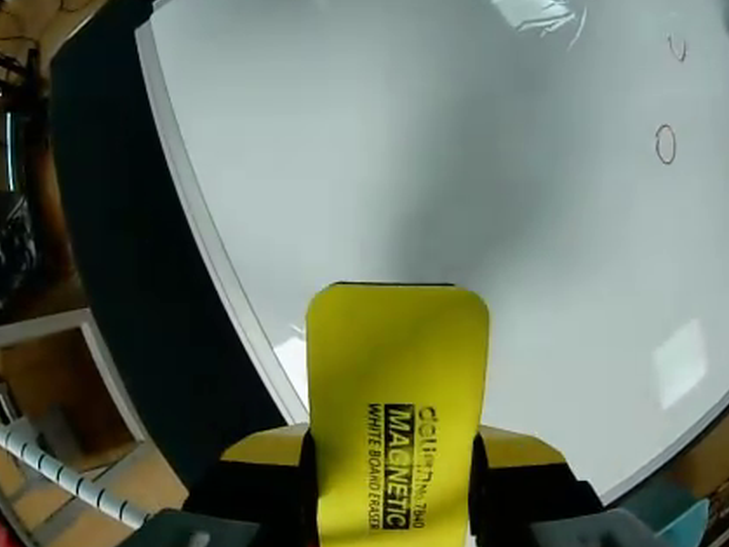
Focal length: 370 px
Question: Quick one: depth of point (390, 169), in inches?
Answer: 8.8 inches

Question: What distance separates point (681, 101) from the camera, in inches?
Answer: 8.0 inches

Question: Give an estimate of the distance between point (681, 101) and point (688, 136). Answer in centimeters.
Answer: 3.3 centimeters

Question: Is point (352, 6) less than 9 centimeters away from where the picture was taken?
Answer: nope

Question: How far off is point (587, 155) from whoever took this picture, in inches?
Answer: 8.4 inches

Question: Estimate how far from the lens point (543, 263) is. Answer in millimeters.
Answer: 220 millimeters

